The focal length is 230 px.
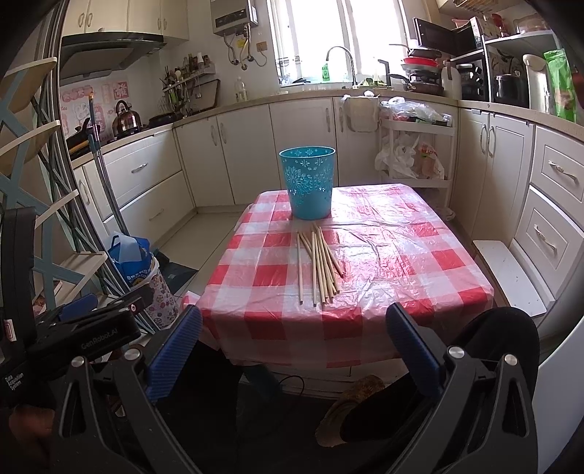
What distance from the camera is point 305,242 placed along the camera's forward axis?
455 millimetres

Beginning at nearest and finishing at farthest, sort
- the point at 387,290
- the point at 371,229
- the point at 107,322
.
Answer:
the point at 107,322
the point at 387,290
the point at 371,229

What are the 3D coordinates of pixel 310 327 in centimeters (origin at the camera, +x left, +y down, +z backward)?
(-2.3, 11.3, -29.5)

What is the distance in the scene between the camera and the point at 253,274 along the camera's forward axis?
0.390 metres

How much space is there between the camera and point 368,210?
54.5cm

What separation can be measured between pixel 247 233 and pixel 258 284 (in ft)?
0.591

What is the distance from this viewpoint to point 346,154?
1.197 metres

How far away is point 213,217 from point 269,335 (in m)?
1.306

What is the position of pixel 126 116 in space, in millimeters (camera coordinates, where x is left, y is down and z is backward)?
(1191, -920, -1071)

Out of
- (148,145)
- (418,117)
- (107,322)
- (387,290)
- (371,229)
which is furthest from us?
(148,145)

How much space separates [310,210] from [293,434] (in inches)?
24.43

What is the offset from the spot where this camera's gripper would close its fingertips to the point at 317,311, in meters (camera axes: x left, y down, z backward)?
(-0.032, 0.056, -0.175)

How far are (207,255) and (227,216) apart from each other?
0.420 meters

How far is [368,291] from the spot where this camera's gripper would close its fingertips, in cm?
22.6

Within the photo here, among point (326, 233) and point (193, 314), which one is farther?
point (326, 233)

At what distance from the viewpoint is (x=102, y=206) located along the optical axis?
861mm

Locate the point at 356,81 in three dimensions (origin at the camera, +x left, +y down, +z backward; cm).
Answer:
(-47.1, -121.6, -130.0)

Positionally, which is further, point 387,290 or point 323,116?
point 323,116

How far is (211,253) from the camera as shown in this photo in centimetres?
110.7

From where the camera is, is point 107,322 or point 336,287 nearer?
point 107,322

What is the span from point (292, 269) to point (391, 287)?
0.559ft

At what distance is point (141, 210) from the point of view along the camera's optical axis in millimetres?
1150

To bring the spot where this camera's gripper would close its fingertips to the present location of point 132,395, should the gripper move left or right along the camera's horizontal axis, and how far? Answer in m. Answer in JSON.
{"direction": "left", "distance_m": 0.051}

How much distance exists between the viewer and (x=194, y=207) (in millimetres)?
1695

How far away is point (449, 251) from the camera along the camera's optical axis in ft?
1.184

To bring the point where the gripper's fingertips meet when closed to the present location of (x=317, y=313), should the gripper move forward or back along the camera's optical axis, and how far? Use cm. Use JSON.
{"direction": "forward", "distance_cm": 17.1}

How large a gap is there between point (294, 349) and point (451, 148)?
1.189 metres
